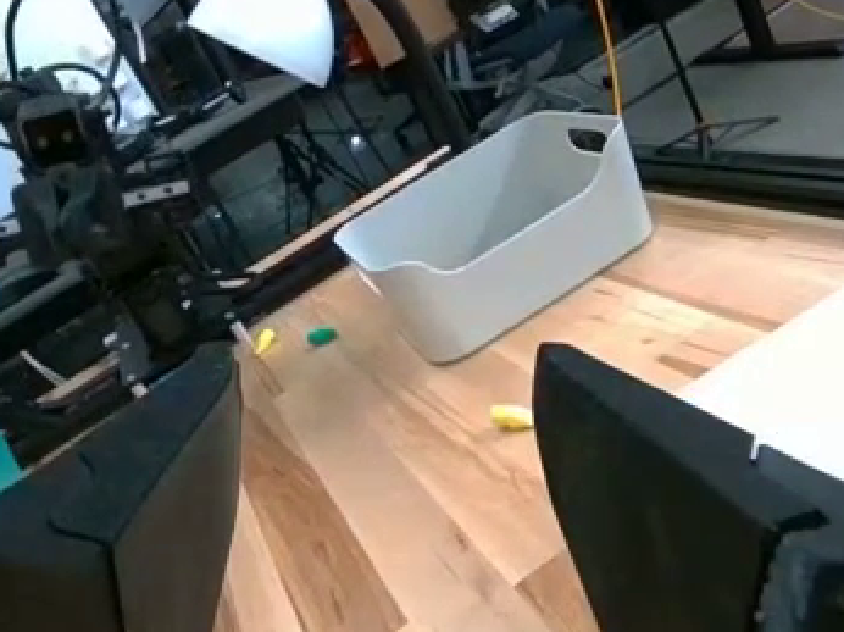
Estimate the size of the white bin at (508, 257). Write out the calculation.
True size ~ 18.1 cm
Opposite edges: (388, 301), (628, 151)
Size in the image = sqrt((628 - 388)**2 + (301 - 151)**2) = 283 px
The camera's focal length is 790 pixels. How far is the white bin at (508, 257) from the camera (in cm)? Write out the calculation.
Distance from the camera = focal length * true size / size in the image = 790 * 18.1 / 283 = 50.5 cm
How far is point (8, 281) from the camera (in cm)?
113.6
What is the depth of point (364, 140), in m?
3.48
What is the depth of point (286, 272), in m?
0.83
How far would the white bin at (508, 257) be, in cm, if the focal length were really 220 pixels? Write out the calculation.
Distance from the camera = focal length * true size / size in the image = 220 * 18.1 / 283 = 14.1 cm
